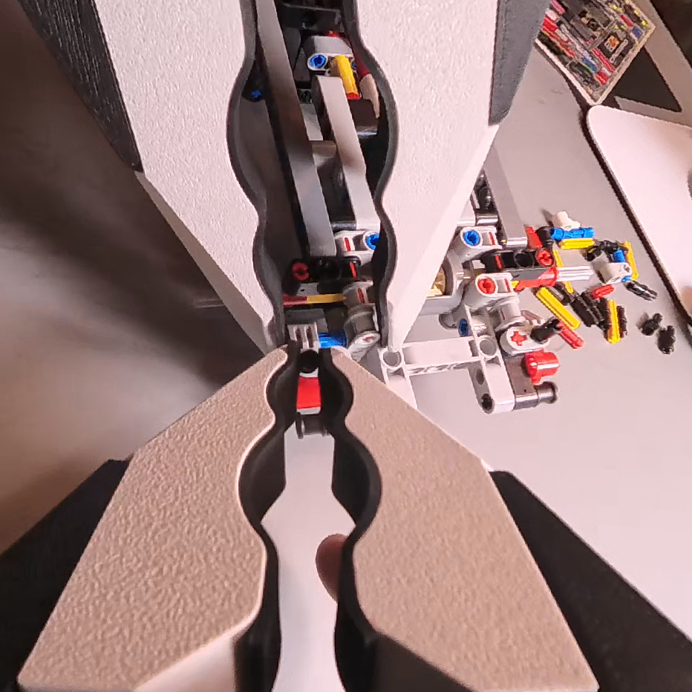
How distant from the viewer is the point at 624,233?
0.342 metres

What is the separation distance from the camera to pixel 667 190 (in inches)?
15.20

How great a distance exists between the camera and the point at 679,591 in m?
0.228

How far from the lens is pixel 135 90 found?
0.116 meters

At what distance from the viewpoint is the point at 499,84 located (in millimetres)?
120

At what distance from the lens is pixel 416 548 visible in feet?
0.258

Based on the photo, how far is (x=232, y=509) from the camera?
8.4cm

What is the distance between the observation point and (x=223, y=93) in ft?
0.386

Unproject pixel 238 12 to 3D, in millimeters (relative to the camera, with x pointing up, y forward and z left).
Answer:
(57, 110, 19)

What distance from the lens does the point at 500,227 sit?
188 millimetres
